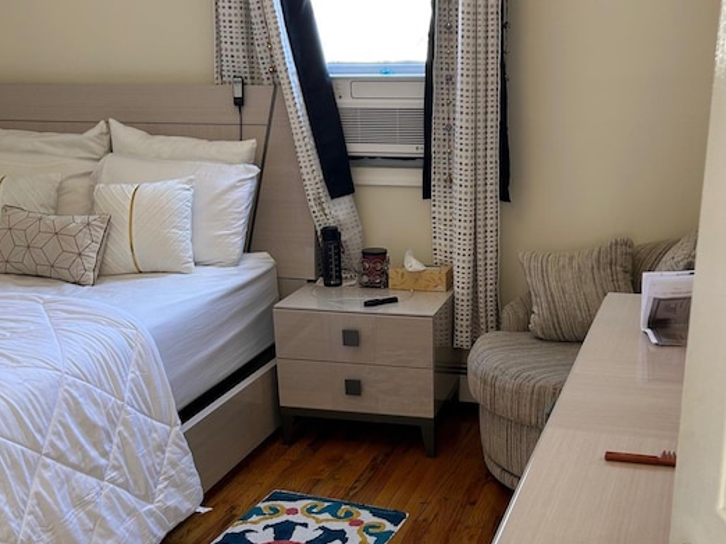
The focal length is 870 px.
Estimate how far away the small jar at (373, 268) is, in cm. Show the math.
Edges: (373, 247), (373, 288)
Real size ≈ 15.6 cm
Apparent size = 288 - 247 = 41 px
Distance = focal length * real size / apparent size = 870 * 15.6 / 41 = 331.0 cm
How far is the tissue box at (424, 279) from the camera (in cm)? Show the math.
Edges: (389, 279), (452, 279)
Real size ≈ 24.2 cm
Apparent size = 452 - 389 = 63 px
Distance = focal length * real size / apparent size = 870 * 24.2 / 63 = 334.2 cm
